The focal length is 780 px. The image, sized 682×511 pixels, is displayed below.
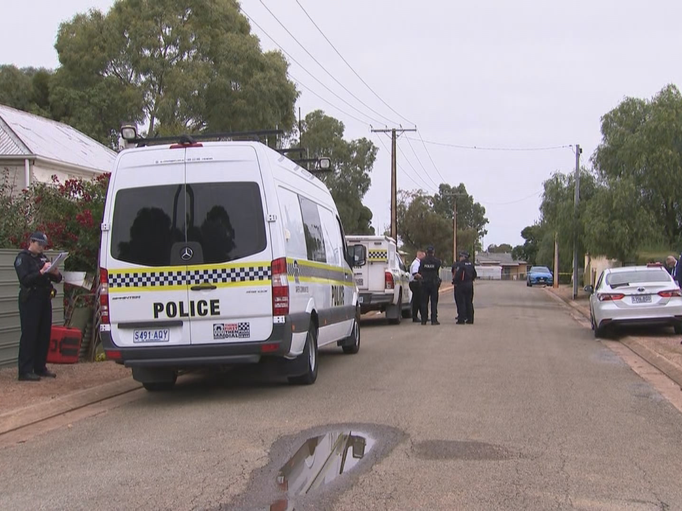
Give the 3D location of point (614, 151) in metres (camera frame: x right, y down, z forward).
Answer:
(10.87, -4.14, 30.75)

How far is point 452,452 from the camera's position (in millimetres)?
6232

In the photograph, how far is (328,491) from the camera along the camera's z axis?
5.22 metres

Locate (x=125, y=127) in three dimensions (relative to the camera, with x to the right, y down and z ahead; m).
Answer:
(-2.74, -1.64, 10.13)

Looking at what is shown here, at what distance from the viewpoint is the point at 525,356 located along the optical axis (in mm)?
12614

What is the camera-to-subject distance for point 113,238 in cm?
856

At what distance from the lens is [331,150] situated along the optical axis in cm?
5909

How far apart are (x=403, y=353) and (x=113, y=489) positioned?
8.09 meters

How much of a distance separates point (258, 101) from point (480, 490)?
29.0 meters

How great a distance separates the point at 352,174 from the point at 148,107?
27428 millimetres

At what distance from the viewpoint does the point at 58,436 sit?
23.6ft

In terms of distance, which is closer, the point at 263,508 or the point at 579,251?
the point at 263,508

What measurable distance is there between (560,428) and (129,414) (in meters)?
4.30

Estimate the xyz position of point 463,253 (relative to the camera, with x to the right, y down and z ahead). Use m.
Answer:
(2.98, -0.05, 18.93)

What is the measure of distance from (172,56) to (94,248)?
22730mm

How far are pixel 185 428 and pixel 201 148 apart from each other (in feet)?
10.1

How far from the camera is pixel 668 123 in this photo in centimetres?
2774

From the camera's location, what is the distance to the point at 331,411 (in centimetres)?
791

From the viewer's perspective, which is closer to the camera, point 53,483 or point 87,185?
point 53,483

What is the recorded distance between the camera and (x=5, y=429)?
292 inches

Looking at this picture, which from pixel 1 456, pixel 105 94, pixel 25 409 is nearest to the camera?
pixel 1 456

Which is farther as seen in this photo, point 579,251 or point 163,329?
point 579,251

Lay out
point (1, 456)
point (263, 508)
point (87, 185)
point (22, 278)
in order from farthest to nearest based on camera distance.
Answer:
point (87, 185) → point (22, 278) → point (1, 456) → point (263, 508)
